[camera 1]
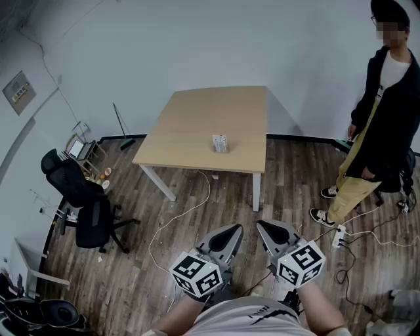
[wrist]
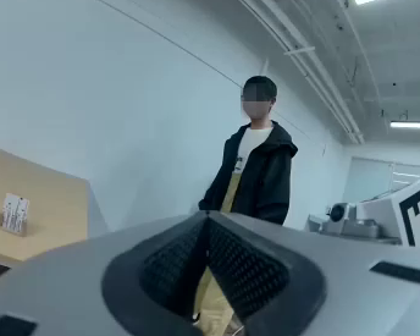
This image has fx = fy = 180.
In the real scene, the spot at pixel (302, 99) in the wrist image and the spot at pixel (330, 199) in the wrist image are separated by 10 feet, point to point.
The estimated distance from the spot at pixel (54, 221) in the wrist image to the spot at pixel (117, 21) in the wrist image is 5 feet.
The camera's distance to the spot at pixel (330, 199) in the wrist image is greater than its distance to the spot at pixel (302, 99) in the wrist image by 6 feet.
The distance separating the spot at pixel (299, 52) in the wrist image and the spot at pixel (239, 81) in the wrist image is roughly 3 feet.
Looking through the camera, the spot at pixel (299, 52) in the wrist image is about 6 feet away.
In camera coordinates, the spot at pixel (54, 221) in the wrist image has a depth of 2 feet.
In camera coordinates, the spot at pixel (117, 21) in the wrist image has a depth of 3 feet.
